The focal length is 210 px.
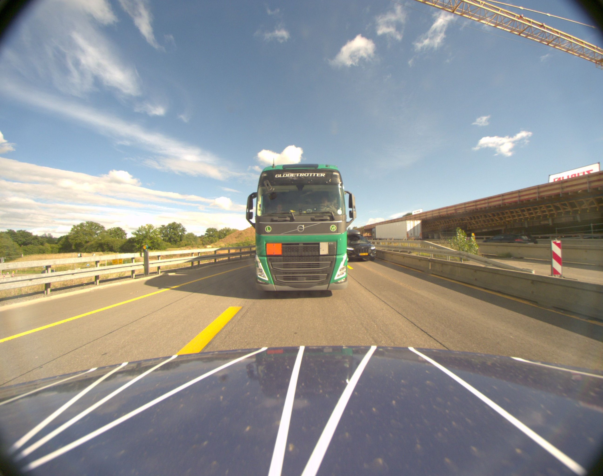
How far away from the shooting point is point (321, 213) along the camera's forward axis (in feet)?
22.0

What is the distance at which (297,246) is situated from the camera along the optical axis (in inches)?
202

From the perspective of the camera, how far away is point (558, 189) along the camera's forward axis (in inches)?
765

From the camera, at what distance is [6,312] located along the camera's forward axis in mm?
5328

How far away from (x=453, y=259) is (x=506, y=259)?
3.56m

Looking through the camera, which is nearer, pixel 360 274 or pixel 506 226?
pixel 360 274

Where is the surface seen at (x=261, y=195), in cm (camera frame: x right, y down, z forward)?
(-108, -118, 559)

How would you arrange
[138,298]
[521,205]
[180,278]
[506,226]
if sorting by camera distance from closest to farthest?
[138,298] → [180,278] → [521,205] → [506,226]

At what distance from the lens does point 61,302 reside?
638 centimetres

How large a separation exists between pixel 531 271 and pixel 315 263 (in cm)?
935

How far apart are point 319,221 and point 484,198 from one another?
104 feet

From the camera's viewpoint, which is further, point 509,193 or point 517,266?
point 509,193

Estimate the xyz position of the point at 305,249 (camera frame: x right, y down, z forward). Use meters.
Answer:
(0.07, 0.23, 5.60)

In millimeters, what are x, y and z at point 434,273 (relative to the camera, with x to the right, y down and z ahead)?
(4951, 1240, 7949)

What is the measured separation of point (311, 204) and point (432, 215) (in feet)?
124

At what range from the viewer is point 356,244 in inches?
553

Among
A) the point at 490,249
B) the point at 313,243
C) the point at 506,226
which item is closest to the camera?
the point at 313,243

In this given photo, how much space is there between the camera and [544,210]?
24.1 m

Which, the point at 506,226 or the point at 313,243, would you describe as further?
the point at 506,226

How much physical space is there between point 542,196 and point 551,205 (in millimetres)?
2291

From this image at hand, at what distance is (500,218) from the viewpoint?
3000 centimetres

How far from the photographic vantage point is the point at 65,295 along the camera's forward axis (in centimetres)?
704

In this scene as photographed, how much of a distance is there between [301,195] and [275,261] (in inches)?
75.0
